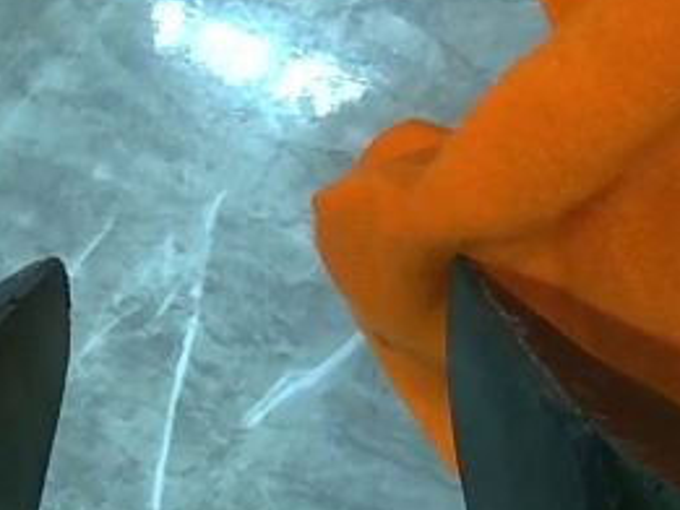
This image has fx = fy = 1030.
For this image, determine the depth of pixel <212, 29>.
About 7.4 inches.
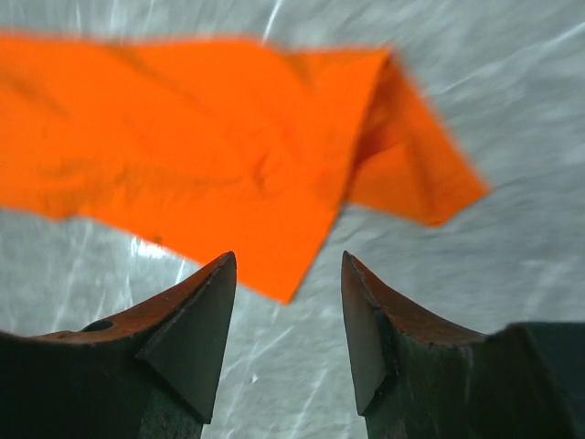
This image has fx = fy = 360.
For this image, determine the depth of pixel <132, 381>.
About 2.4 inches.
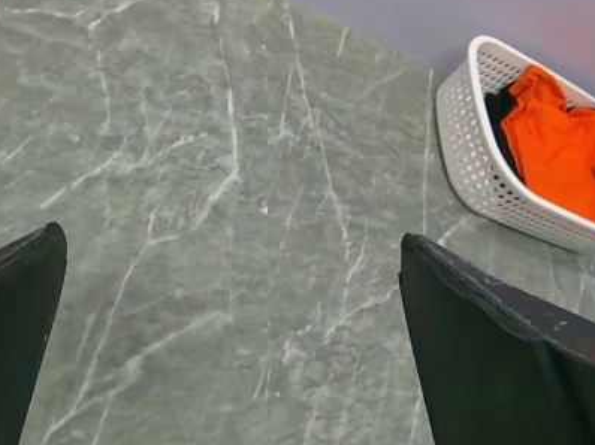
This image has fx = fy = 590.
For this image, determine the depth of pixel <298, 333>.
About 19.7 inches.
